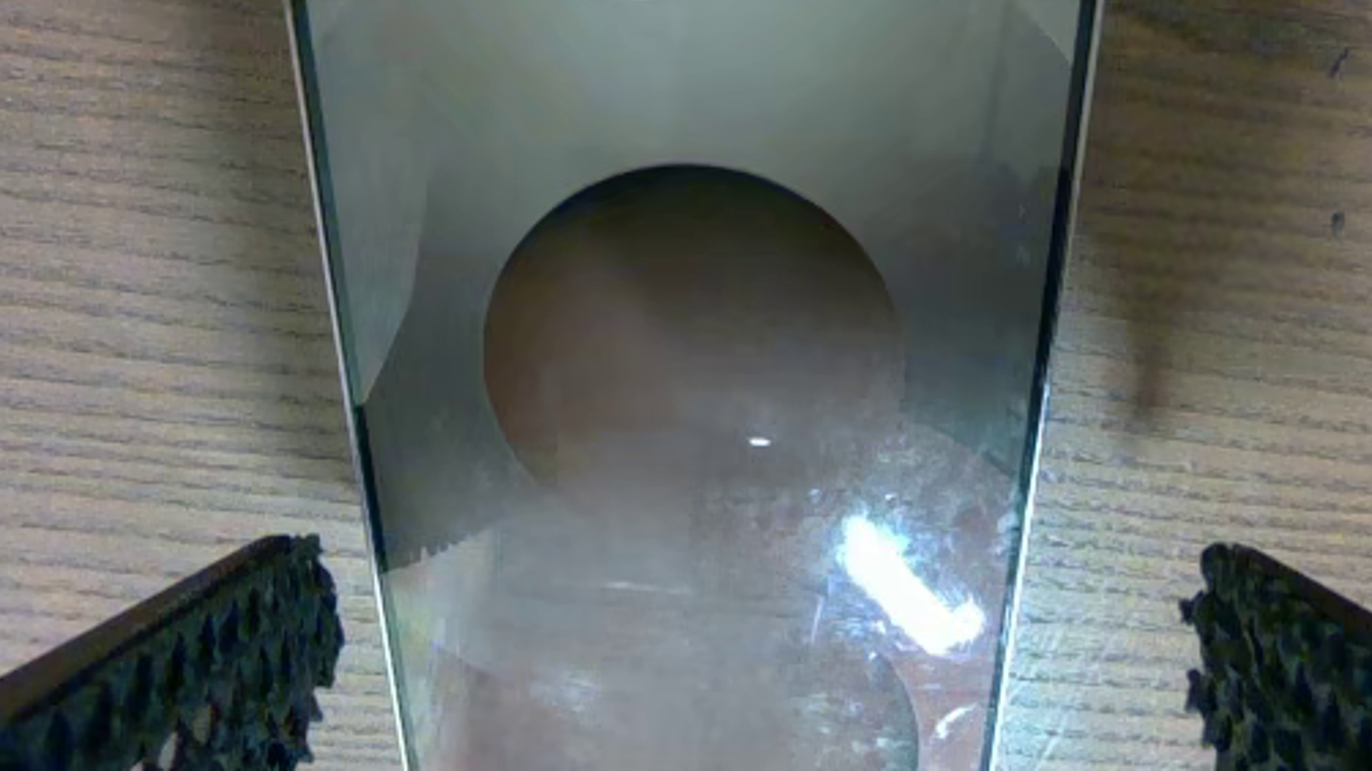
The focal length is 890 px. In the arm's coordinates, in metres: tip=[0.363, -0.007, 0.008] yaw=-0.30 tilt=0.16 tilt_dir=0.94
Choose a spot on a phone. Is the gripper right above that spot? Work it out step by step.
Phone: at (695, 77)
Where the gripper would land: (770, 540)
Error right in the image ≈ -0.008 m
Error up in the image ≈ 0.054 m
Image right, in the arm's axes = (cos(yaw), sin(yaw)) = (cos(-0.30), sin(-0.30)) = (0.955, -0.296)
Image up, in the arm's axes = (-sin(yaw), cos(yaw)) = (0.296, 0.955)
Move = error right × image right + error up × image up = -0.008 × (0.955, -0.296) + 0.054 × (0.296, 0.955) = (0.008, 0.054) m
Target = tip + move = (0.363, -0.007) + (0.008, 0.054) = (0.371, 0.047) m
Length of the move = √(0.008² + 0.054²) = 0.055 m
Lined up (within 0.02 m)? 0.055 ≥ 0.02, so no
